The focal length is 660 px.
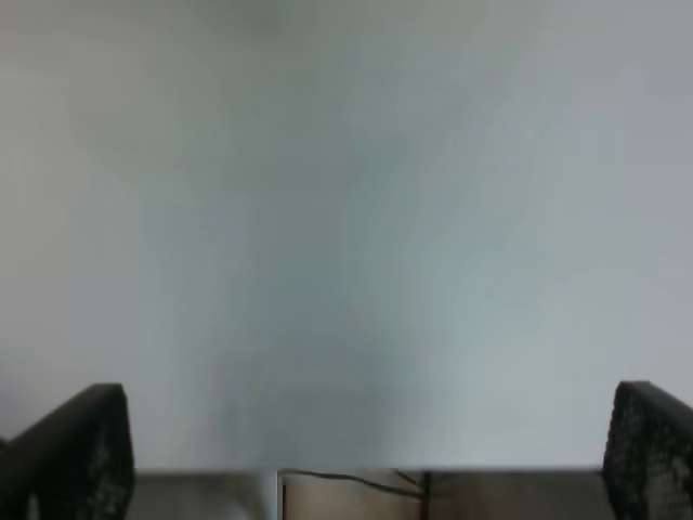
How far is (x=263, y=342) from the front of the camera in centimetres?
31.4

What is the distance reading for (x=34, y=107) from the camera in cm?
29.7

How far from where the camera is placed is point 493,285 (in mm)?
311

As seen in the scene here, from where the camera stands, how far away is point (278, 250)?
0.308 meters

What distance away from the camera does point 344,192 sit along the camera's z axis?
305mm

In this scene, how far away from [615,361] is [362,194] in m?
0.146

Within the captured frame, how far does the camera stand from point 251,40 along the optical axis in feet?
0.964

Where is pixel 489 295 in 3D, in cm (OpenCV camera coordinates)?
(6.7, 1.6, 31.2)

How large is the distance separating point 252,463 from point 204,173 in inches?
5.60

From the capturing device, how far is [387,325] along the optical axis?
12.38 inches

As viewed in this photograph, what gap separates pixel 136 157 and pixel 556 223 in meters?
0.194

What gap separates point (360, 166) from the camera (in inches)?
11.93

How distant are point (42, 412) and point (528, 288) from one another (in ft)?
0.782

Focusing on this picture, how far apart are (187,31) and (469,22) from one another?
0.408 ft

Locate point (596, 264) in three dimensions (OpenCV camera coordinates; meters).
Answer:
(0.115, 0.002, 0.310)

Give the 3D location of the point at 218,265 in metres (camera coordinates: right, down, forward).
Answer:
(-0.061, 0.002, 0.309)

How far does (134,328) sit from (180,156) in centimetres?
8.4

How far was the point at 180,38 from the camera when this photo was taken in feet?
0.962
